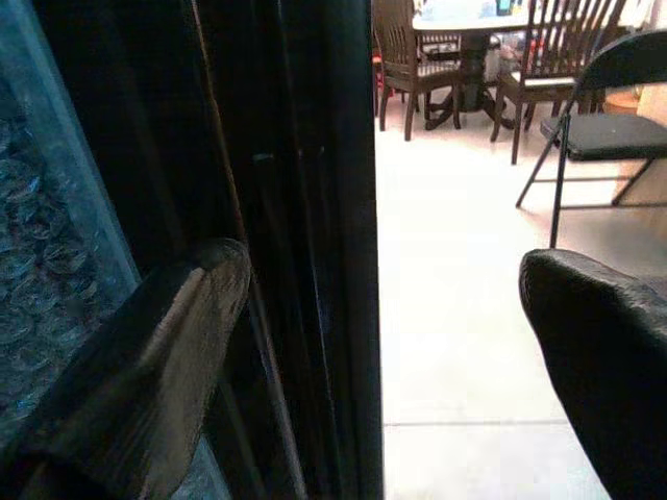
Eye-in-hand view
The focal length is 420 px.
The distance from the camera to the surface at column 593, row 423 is 7.4 centimeters.
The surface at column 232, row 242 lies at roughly 9.4 centimeters from the camera.
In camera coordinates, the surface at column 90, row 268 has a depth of 11.2 centimeters.
